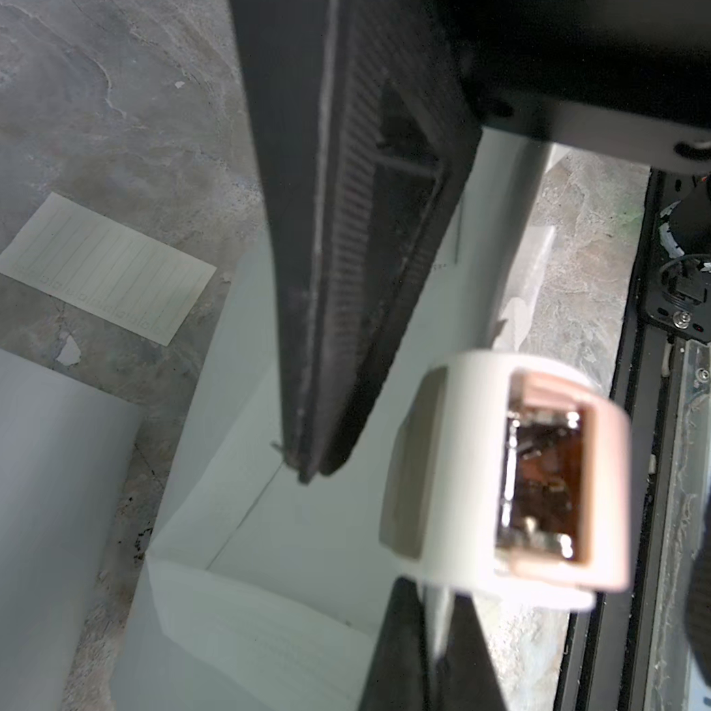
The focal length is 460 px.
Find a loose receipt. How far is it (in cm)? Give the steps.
Position in the image: (104, 266)
Opposite edges: (21, 229), (191, 308)
Size in pixels = √((191 - 21)² + (308 - 229)²) = 187 px
Actual size ≈ 14.0 cm
Distance = focal length × actual size / size in pixels = 460 × 14.0 / 187 = 34.4 cm
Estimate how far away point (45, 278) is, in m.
0.337
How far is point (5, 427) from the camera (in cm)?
20.5
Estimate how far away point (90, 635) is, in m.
0.270
